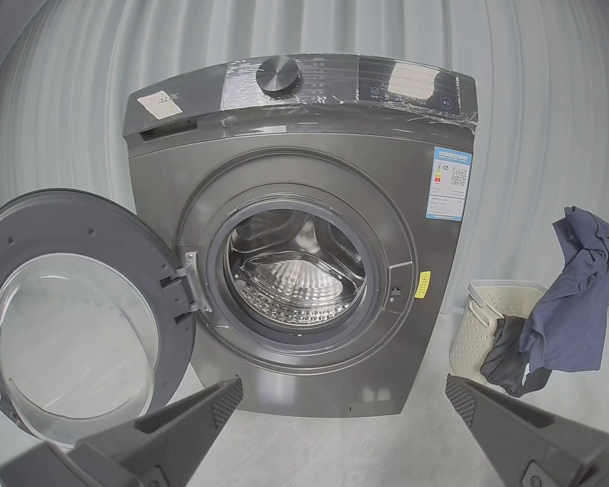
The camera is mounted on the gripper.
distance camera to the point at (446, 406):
48.1 cm
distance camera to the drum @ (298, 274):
69.9 cm
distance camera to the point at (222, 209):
36.0 cm
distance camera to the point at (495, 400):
4.5 cm
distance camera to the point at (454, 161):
27.1 cm
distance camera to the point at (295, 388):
47.4 cm
